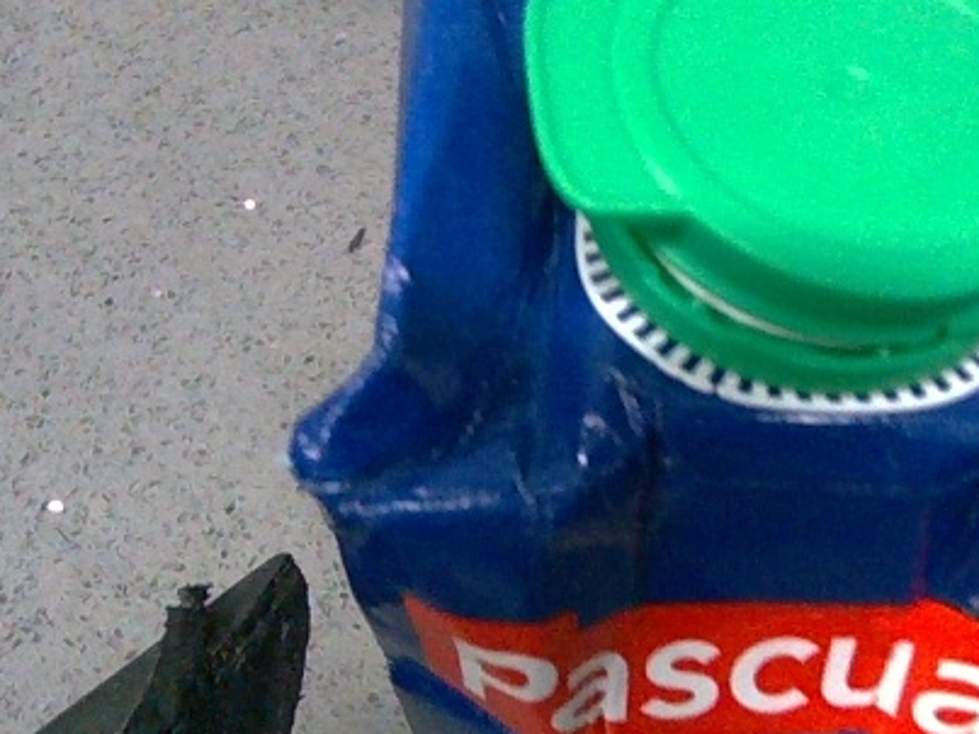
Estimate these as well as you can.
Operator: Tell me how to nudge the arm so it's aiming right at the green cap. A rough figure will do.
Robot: right by 0.00 m; up by 0.05 m
